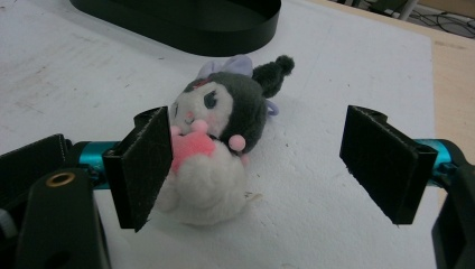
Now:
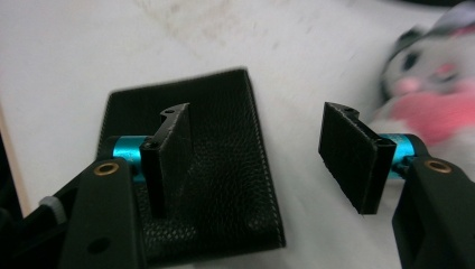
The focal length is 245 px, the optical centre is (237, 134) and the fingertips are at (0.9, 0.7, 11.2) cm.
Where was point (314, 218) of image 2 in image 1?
[138, 246]
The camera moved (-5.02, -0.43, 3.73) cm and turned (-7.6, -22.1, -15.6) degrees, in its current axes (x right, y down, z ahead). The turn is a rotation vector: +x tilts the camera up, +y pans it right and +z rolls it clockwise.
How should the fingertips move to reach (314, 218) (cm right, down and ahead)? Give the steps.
In image 1: (138, 246)
Lens distortion: small
Corrected for the turn = (138, 246) rotated by (7.6, 22.1, 15.6) degrees = (220, 186)
Shift in x = 220 − 314 = -94 px
Pixels from centre = 220 − 237 = -17 px
Depth = (focal length × move right − pixels from centre × move ahead) / shift = (245 × (-5.02) − (-17) × 3.73) / (-94) = (-1229.9 − (-63.41)) / (-94) = -1166.49 / (-94) = 12.4 cm
Right of the camera = (x − centre x) × depth / focal length = (314 − 237) × 12.4 / 245 = 3.9 cm
Down from the camera = (y − centre y) × depth / focal length = (218 − 134) × 12.4 / 245 = 4.3 cm
Offset = (right, down, depth) − fingertips = (3.9, 4.3, 12.4) − (0.9, 0.7, 11.2) = (3.0, 3.6, 1.2) cm
If I closed now, would that point be between the fingertips? no
